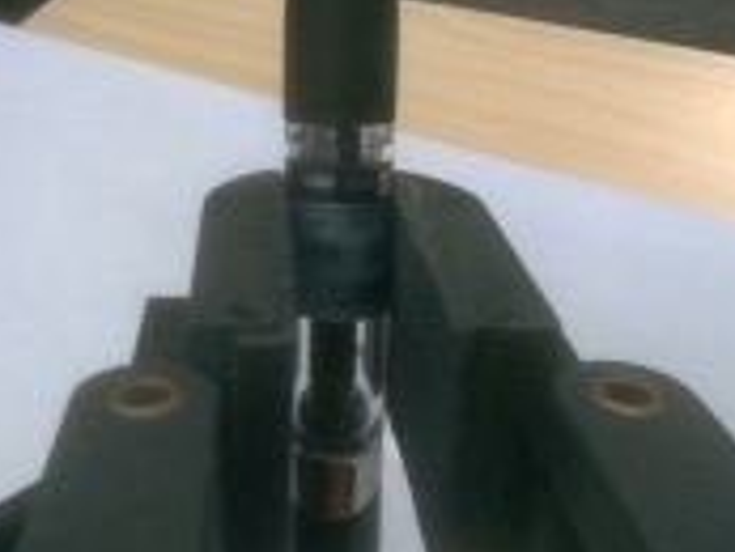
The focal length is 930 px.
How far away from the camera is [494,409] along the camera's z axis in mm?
79

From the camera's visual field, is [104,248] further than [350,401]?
Yes

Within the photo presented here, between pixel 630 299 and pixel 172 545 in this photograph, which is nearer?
pixel 172 545

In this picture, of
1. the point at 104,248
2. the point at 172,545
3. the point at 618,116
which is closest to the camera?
the point at 172,545

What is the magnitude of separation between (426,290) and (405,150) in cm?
23.4

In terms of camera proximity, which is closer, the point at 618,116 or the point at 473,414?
the point at 473,414

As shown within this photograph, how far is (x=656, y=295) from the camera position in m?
0.263

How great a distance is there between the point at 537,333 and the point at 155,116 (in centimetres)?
29.1

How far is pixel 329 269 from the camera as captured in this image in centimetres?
10.0

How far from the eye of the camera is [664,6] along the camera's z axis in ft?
4.742

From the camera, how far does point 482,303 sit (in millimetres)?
81

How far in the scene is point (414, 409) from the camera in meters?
0.091

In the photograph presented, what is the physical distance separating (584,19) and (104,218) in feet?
4.180

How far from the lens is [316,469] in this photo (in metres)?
0.108

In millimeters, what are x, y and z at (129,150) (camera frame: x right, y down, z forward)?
(-89, -47, 334)

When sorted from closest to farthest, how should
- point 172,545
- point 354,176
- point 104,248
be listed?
1. point 172,545
2. point 354,176
3. point 104,248

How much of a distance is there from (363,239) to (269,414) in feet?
0.094

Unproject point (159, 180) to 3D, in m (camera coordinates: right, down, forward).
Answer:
(-0.074, -0.034, 0.320)

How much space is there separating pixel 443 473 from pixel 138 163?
10.59 inches

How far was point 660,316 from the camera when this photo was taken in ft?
0.846

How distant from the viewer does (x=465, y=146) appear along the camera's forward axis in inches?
13.32

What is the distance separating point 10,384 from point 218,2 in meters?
0.228

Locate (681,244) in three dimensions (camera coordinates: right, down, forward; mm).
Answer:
(88, -10, 273)
